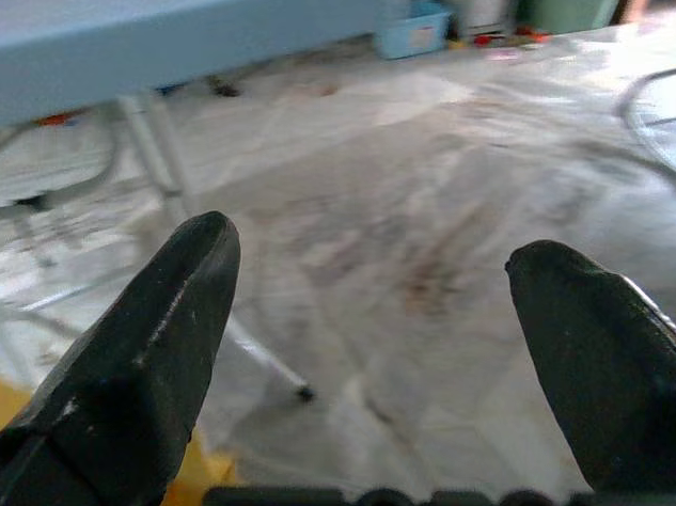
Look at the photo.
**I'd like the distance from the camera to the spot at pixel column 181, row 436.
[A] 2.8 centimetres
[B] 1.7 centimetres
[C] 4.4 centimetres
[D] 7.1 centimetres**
D

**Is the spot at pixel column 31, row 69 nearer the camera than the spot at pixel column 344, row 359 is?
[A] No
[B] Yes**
B

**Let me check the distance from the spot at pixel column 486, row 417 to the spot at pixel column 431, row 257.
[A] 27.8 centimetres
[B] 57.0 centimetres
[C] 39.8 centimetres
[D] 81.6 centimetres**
C

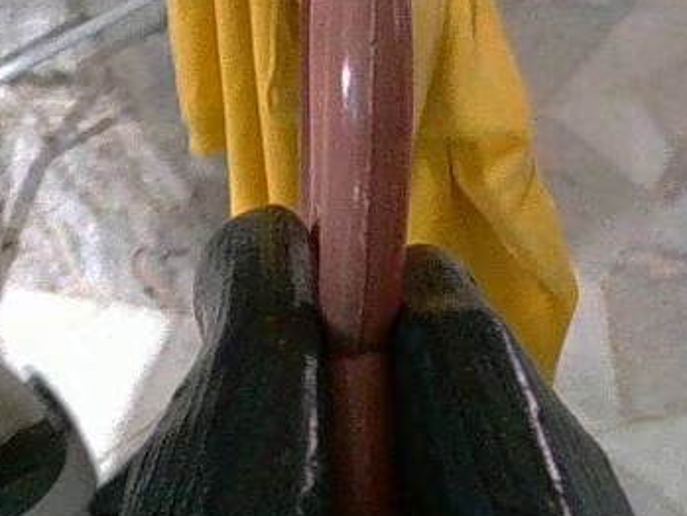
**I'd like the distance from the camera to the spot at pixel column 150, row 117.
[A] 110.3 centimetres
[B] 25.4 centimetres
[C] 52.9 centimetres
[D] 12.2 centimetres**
A

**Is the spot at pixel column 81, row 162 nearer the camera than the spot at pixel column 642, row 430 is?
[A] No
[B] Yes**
A

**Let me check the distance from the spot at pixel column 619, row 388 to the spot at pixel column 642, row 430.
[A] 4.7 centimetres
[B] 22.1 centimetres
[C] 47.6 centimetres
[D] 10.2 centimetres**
A

